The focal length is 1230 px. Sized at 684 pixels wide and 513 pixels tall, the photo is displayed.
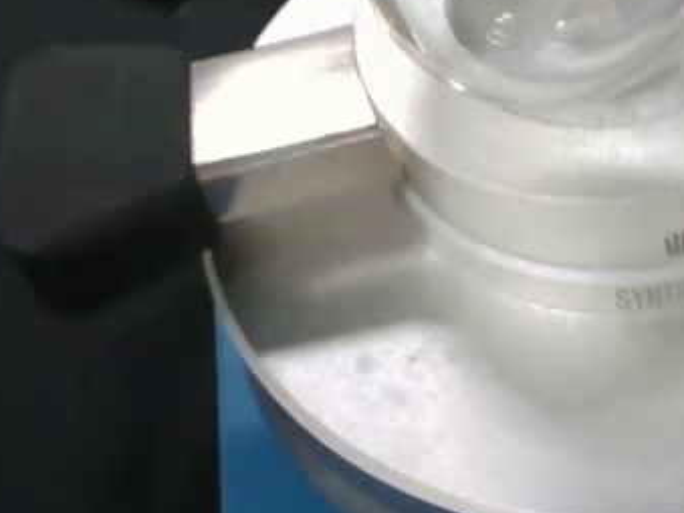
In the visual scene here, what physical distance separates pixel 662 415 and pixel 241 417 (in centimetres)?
8.4

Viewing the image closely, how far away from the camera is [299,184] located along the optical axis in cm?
19.0

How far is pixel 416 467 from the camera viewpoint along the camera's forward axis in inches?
6.80

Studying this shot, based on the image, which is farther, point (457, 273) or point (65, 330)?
point (65, 330)

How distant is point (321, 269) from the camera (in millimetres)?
193

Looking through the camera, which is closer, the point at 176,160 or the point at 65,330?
the point at 176,160

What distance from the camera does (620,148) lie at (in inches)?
6.40

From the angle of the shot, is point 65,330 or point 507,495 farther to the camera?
point 65,330

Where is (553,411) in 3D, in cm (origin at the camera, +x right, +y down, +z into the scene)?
(3.0, 2.2, 17.3)

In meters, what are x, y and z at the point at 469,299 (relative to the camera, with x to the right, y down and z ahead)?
(0.019, 0.007, 0.185)

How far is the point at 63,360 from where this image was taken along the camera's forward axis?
0.30 metres

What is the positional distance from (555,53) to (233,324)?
0.07 metres

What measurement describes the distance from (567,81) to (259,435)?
0.302ft

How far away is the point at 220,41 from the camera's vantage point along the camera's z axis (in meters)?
0.36

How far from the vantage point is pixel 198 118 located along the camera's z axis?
189 mm

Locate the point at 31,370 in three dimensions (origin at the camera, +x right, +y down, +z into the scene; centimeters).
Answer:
(-7.4, 2.7, 30.5)

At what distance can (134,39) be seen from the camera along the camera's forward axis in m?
0.37

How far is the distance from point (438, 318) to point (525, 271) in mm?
16

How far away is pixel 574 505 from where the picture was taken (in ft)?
0.54

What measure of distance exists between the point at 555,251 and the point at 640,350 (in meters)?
0.02
